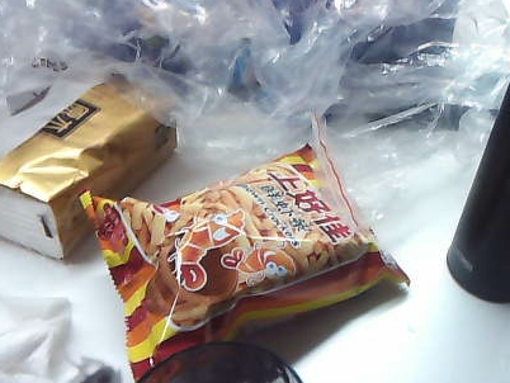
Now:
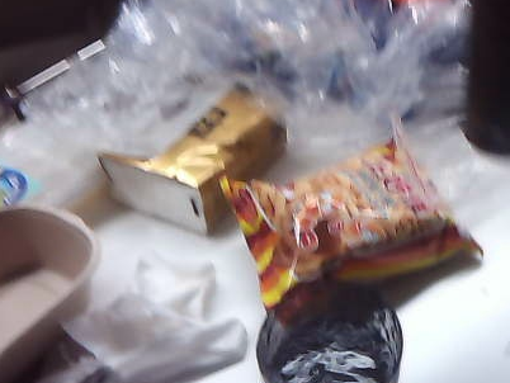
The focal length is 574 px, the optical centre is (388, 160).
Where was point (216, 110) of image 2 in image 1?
[81, 105]
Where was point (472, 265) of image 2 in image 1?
[397, 296]
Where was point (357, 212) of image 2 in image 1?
[259, 239]
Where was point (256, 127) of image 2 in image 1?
[134, 126]
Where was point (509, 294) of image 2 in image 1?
[438, 333]
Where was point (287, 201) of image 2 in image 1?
[168, 223]
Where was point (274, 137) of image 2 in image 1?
[158, 138]
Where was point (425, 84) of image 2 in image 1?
[347, 84]
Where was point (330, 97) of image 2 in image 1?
[231, 92]
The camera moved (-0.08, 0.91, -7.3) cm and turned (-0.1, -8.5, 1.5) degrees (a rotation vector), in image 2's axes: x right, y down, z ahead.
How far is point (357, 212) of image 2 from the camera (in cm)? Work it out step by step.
Match in image 1: (259, 239)
Lens distortion: small
With the camera's turn undone = (259, 239) rotated by (0.1, 8.5, -1.5) degrees = (348, 238)
Shift in y = 238 − 212 = 26 px
Pixels from centre = 238 − 160 = 78 px
Depth = (focal length × move down − pixels from centre × move ahead) / shift = (574 × 0.91 − 78 × (-7.3)) / 26 = (522.34 − (-569.4)) / 26 = 1091.74 / 26 = 42.0 cm
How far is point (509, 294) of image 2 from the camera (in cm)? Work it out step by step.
Match in image 1: (438, 333)
Lens distortion: small
With the camera's turn undone = (438, 333) rotated by (0.1, 8.5, -1.5) degrees = (530, 334)
Shift in y = 334 − 294 = 40 px
Pixels from centre = 334 − 160 = 174 px
Depth = (focal length × move down − pixels from centre × move ahead) / shift = (574 × 0.91 − 174 × (-7.3)) / 40 = (522.34 − (-1270.2)) / 40 = 1792.54 / 40 = 44.8 cm
